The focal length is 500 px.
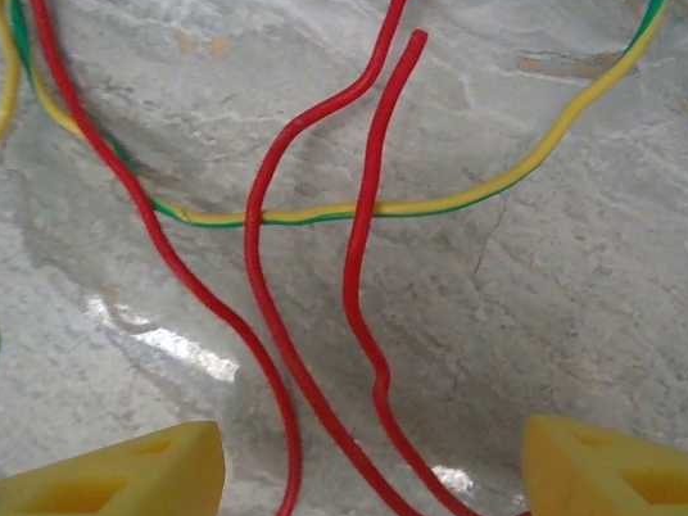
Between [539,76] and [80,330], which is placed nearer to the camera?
[539,76]

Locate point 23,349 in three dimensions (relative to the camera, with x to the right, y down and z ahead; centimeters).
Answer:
(-7.8, 2.2, 12.5)

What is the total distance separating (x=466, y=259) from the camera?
0.353 ft

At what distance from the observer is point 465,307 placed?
0.109 meters

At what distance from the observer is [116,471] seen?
0.241 ft

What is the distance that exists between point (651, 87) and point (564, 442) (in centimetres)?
7.3

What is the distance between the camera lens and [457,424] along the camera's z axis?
11.1 centimetres

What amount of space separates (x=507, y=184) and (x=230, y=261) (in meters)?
0.064

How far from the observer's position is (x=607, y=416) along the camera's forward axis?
10.6 cm

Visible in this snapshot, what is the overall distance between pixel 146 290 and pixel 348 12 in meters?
0.077

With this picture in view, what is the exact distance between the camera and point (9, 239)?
0.123 m

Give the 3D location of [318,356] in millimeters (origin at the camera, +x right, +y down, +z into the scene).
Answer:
(-6, 22, 114)

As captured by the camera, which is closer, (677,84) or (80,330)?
(677,84)

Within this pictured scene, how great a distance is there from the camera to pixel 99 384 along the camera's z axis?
0.123m

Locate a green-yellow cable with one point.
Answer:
(276,217)

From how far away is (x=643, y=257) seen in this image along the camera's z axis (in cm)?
10.2
